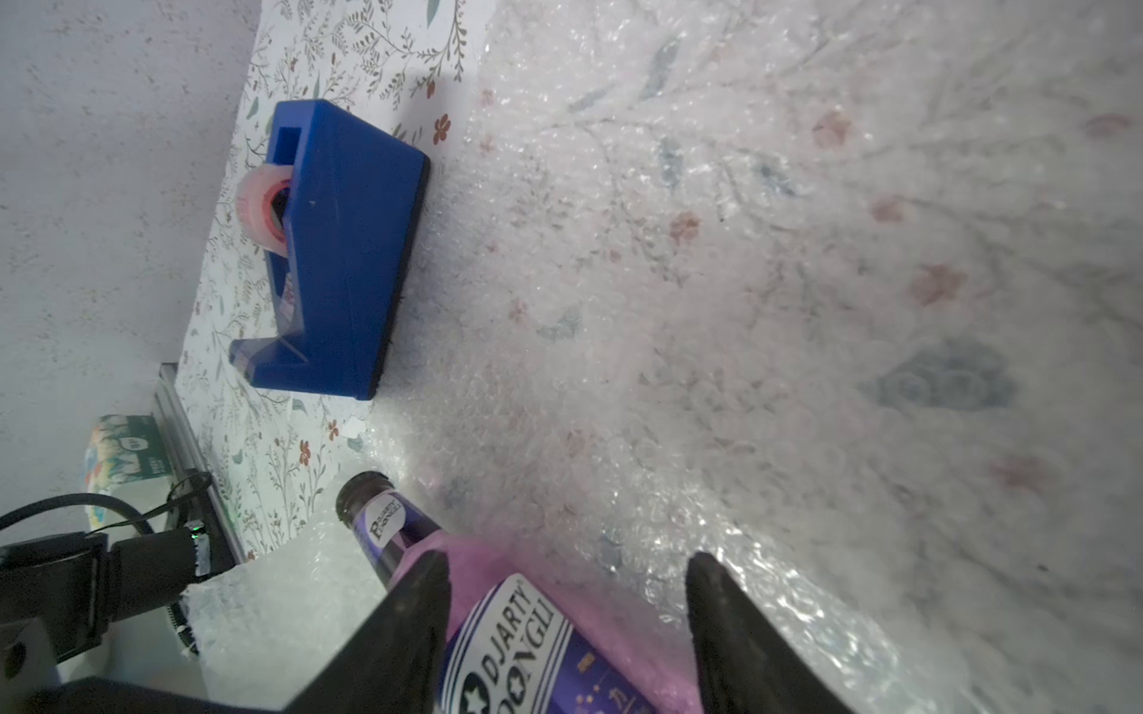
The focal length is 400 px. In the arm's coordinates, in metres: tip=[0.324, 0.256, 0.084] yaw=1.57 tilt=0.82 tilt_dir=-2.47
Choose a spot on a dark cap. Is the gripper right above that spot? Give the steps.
Dark cap: pixel (362, 488)
Where the gripper would land: (670, 518)
Offset right in the picture ≈ -0.142 m
Offset up in the picture ≈ 0.001 m
Picture right, in the arm's axes = (cos(yaw), sin(yaw)) = (cos(1.57), sin(1.57)) = (0.001, 1.000)
Picture up, in the arm's axes = (-sin(yaw), cos(yaw)) = (-1.000, 0.001)
Move = offset right × picture right + offset up × picture up = -0.142 × (0.001, 1.000) + 0.001 × (-1.000, 0.001) = (-0.001, -0.142) m
New position = tip + move = (0.324, 0.256) + (-0.001, -0.142) = (0.323, 0.114) m
Length of the move = √((-0.001)² + (-0.142)²) = 0.142 m
Lined up (within 0.02 m)? 0.142 ≥ 0.02, so no
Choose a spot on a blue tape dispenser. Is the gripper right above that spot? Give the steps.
Blue tape dispenser: pixel (340, 247)
Where the gripper would land: (670, 518)
Offset right in the picture ≈ -0.167 m
Offset up in the picture ≈ 0.120 m
Picture right, in the arm's axes = (cos(yaw), sin(yaw)) = (cos(1.57), sin(1.57)) = (0.001, 1.000)
Picture up, in the arm's axes = (-sin(yaw), cos(yaw)) = (-1.000, 0.001)
Move = offset right × picture right + offset up × picture up = -0.167 × (0.001, 1.000) + 0.120 × (-1.000, 0.001) = (-0.120, -0.167) m
New position = tip + move = (0.324, 0.256) + (-0.120, -0.167) = (0.204, 0.089) m
Length of the move = √((-0.120)² + (-0.167)²) = 0.206 m
Lined up (within 0.02 m)? 0.206 ≥ 0.02, so no
